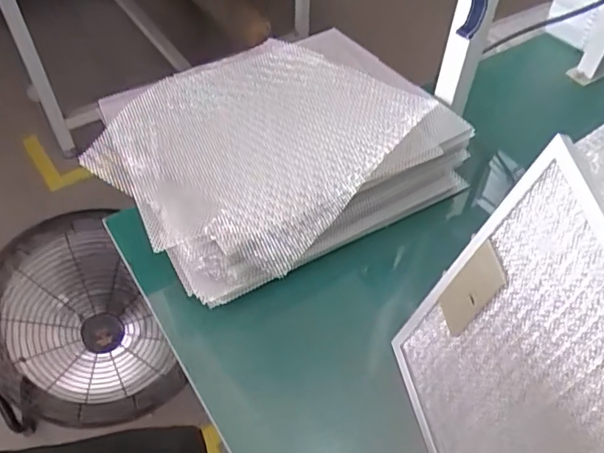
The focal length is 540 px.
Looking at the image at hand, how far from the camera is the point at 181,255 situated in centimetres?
54.2

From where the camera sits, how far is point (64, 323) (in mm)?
1039

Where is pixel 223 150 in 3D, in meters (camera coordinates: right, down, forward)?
(-0.086, -0.084, 0.597)

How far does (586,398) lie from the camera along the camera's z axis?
0.321 m

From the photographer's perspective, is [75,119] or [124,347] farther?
[75,119]

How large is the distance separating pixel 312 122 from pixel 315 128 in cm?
1.0

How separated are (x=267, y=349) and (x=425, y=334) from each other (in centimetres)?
48.9

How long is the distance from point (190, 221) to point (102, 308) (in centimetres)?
60.8

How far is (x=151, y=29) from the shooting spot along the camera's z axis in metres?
2.278

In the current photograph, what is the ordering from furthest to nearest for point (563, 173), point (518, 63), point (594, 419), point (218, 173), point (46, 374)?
point (46, 374), point (518, 63), point (218, 173), point (563, 173), point (594, 419)

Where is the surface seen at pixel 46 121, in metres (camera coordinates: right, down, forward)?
(-0.823, -0.338, 1.750)

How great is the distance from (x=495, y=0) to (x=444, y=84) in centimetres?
11.2

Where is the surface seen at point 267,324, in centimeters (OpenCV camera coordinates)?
(-6.0, 16.9, 93.8)

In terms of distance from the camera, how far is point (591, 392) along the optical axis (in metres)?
0.318

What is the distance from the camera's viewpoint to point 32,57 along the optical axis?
159.2cm

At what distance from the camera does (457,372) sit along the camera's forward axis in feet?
1.501

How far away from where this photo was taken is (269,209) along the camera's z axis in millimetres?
543

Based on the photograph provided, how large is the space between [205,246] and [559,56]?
2.396ft

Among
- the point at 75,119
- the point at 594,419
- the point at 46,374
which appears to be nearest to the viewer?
the point at 594,419

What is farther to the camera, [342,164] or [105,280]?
[105,280]

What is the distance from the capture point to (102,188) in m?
1.602

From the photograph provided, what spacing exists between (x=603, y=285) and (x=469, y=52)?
14.34 inches
